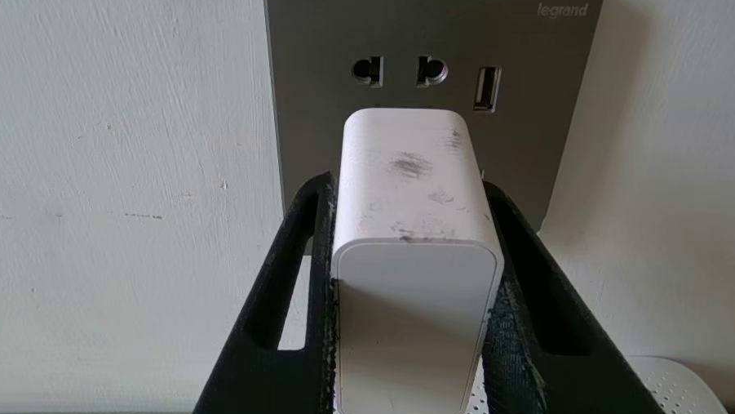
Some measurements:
Seen from the camera, which is farther off, the adapter seen at (414,241) or the wall socket seen at (432,37)?
the wall socket

what is distance of the surface at (34,217) to the camera
Measure in cm.
17.5 cm

how far is it the surface at (685,229) to the adapter seen at (414,241)
Measure in cm.
14.0 cm

Depth of the surface at (400,380) from the viewer? Measure in cm.
10.9 cm

Quick one: depth of the surface at (617,258)? Measure in cm.
19.0 cm

In this picture, how far from the camera is the surface at (415,273)? Measure in cm.
9.2 cm

